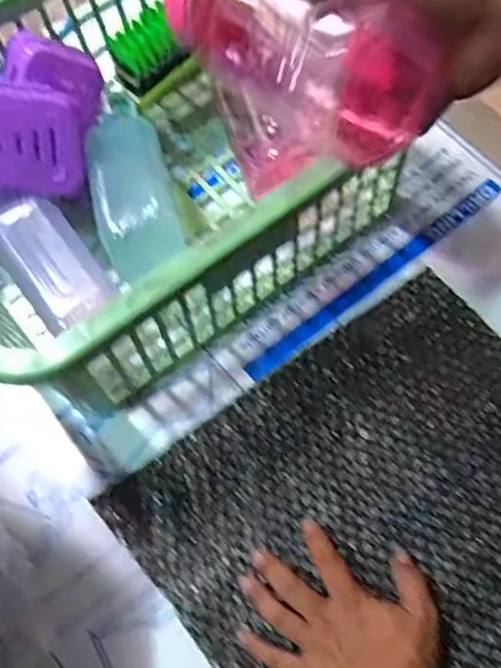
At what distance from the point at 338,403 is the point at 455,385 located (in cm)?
10.0

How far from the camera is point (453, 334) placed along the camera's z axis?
1.798 ft

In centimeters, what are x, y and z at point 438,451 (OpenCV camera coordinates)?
(15.5, 9.7, 49.2)

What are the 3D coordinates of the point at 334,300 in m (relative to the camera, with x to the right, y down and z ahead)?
(0.079, -0.023, 0.579)

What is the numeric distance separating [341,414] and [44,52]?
36.7cm

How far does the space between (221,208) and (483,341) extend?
0.27m

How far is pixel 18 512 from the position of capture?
50.4 centimetres

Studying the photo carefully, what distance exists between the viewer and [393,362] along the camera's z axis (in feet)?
1.77

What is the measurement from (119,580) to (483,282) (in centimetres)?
40.5

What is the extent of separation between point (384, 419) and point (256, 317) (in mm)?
149

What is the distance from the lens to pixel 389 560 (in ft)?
1.47

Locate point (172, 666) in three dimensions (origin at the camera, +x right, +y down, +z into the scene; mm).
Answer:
(-57, 241, 420)

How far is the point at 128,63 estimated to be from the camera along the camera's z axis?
645mm

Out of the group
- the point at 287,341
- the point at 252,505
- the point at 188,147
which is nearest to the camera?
the point at 252,505

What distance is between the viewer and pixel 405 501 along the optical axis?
1.548 ft

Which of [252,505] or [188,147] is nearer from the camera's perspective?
[252,505]

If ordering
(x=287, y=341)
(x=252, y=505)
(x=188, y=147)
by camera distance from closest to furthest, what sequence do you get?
(x=252, y=505) < (x=287, y=341) < (x=188, y=147)

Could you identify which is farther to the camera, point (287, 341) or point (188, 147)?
point (188, 147)

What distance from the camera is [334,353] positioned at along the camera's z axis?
54.9 cm

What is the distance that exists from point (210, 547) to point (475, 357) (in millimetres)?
275

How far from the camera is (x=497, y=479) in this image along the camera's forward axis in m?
0.47

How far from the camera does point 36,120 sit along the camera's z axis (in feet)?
1.84
